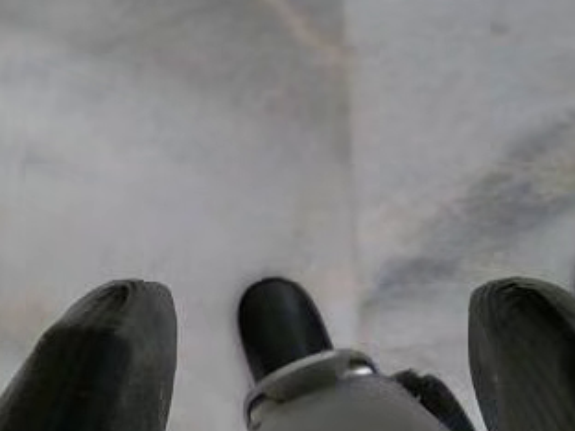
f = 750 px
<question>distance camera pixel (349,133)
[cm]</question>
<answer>65.6</answer>
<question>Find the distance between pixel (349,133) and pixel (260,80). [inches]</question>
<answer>3.6</answer>
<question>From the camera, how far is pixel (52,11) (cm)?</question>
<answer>66.3</answer>
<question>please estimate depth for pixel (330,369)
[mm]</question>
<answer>325</answer>
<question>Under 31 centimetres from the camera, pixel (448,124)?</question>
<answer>no</answer>
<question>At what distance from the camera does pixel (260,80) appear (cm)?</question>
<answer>65.8</answer>
